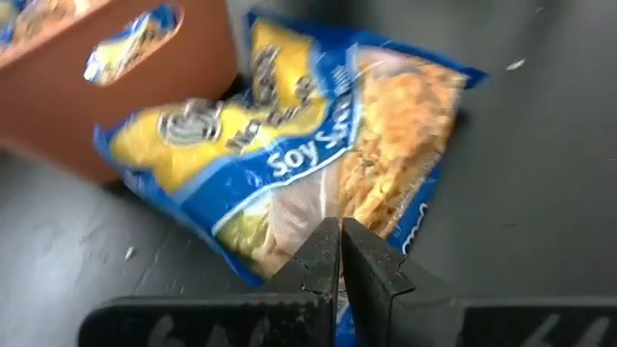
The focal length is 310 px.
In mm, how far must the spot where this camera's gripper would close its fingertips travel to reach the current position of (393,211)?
23

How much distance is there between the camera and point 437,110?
12.9 centimetres

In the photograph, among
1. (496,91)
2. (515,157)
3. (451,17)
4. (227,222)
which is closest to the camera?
(227,222)

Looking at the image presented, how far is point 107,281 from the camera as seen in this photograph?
140 millimetres

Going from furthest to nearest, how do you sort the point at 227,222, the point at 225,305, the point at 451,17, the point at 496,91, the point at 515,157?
the point at 451,17, the point at 496,91, the point at 515,157, the point at 227,222, the point at 225,305

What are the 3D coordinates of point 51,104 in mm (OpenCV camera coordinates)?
(-102, -28, 121)

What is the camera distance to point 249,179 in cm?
11.3

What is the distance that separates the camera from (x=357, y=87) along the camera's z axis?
0.440 feet

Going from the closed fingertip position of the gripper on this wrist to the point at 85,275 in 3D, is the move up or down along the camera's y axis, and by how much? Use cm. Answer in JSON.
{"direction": "down", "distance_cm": 2.7}

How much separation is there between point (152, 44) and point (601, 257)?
7.95 inches

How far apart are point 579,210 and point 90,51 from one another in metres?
0.201

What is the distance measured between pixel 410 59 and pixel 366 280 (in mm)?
107

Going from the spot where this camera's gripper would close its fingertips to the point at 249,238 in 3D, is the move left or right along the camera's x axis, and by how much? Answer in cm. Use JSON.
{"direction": "left", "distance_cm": 3.1}

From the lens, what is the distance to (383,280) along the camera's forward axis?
0.063 metres

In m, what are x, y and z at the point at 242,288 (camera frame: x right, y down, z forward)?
(-0.028, 0.046, 0.127)

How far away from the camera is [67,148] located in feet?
0.458

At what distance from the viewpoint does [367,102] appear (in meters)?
0.130

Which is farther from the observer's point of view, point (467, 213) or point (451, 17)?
point (451, 17)

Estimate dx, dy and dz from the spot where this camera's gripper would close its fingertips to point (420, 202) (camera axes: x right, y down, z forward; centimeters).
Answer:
(3.4, -0.8, 1.7)

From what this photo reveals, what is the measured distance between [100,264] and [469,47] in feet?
0.744

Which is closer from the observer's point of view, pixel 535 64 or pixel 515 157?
pixel 515 157

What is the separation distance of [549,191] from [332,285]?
0.114 m

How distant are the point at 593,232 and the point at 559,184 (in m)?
0.021

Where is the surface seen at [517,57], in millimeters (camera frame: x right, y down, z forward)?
(113, -65, 169)

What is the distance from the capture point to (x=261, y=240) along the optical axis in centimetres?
10.6

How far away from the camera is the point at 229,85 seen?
0.197 metres
